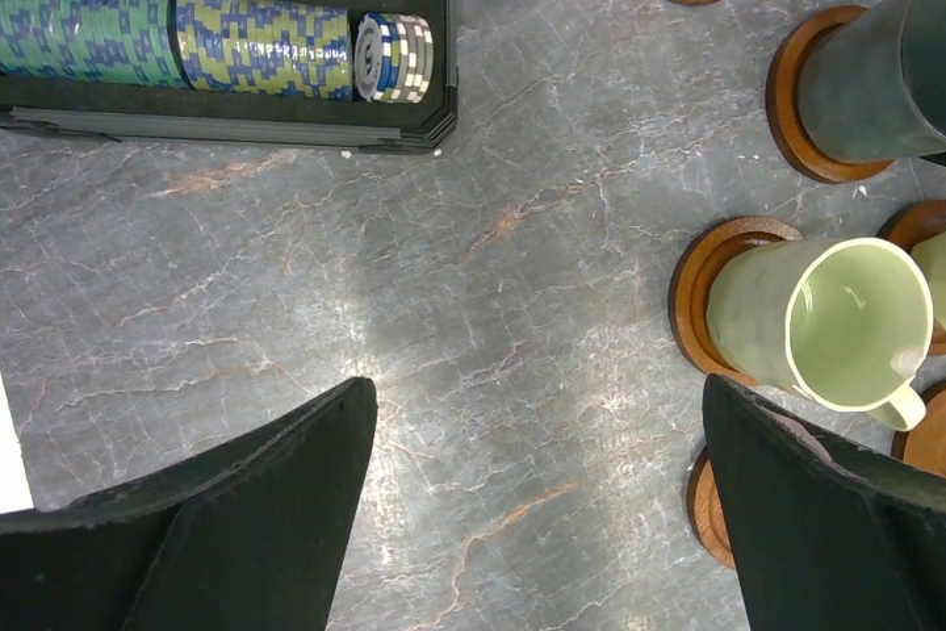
How far ahead of the fingertips is the dark grey-green mug near x=938, y=78, measured along the gripper's pointing direction?
9.6 in or so.
Checking alignment with the coaster near x=811, y=163: does the arm go left or right?
It's right for the coaster near x=811, y=163.
Where does the light green mug near x=819, y=316 sit, left or right, with respect to the gripper?
Hmm, right.
Tell me if the dark grey-green mug near x=938, y=78 is further right than the fingers. True or false?
True
The coaster near x=811, y=163 — how far ahead of the fingertips along the approach axis?
The coaster near x=811, y=163 is 8.8 in ahead.
How much more forward travel do the fingers need to be level with the light green mug near x=819, y=316?
Approx. 5.7 in.
